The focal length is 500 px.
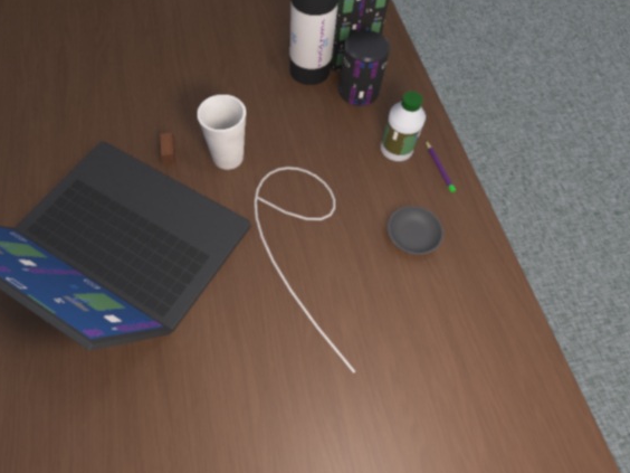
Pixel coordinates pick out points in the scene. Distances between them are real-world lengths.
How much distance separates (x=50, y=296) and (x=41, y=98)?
492mm

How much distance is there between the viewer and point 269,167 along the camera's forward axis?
0.835 meters

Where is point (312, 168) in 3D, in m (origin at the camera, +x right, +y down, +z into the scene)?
(-0.005, -0.114, 0.839)

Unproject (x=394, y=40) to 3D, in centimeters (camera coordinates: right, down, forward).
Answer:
(15.6, -38.4, 99.5)

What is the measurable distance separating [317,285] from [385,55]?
392 millimetres

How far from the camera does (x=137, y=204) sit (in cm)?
77.2

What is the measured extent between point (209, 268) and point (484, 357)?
1.321 ft

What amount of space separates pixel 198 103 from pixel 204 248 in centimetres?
30.2

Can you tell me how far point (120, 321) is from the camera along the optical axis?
602 mm

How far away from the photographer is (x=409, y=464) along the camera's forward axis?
0.635 m

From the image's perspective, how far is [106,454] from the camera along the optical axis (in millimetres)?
614

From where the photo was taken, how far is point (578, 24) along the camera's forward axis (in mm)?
2104

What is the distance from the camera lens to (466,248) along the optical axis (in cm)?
78.4

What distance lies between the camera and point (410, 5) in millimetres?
2113

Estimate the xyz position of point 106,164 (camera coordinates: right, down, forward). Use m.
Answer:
(-0.343, -0.118, 0.804)

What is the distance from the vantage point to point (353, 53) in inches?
32.15

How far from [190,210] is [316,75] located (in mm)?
347
